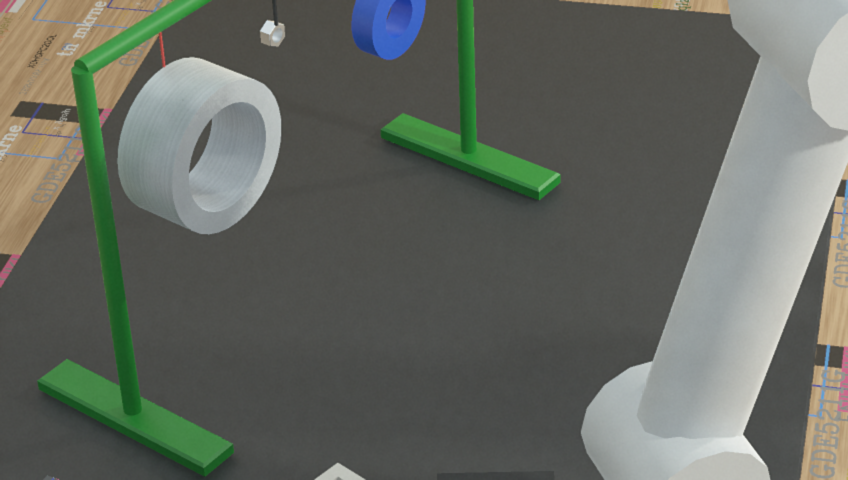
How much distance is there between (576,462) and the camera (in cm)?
145.9

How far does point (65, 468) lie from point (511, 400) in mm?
313

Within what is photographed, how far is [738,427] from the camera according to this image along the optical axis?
1.25 metres

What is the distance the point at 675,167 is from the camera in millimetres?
1741

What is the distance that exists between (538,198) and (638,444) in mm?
471

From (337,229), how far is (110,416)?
0.28 meters

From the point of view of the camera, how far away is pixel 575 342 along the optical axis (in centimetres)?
156.4

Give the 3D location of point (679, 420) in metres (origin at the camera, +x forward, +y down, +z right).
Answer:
(1.245, 0.104, 0.148)

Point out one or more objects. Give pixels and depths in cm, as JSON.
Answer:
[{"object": "nut", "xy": [272, 33], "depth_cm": 148.4}]

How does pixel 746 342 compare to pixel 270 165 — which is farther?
pixel 270 165

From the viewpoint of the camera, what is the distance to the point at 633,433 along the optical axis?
126.9cm

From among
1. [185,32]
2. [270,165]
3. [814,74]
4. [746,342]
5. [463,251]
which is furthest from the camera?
[185,32]

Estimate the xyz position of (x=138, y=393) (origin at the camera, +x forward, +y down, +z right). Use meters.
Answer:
(1.490, 0.106, -0.198)

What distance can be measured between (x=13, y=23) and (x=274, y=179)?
1.75 meters

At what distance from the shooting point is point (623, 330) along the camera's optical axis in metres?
1.57

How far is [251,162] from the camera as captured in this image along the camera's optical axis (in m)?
1.45

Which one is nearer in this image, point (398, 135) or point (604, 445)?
point (604, 445)

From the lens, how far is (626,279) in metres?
1.62
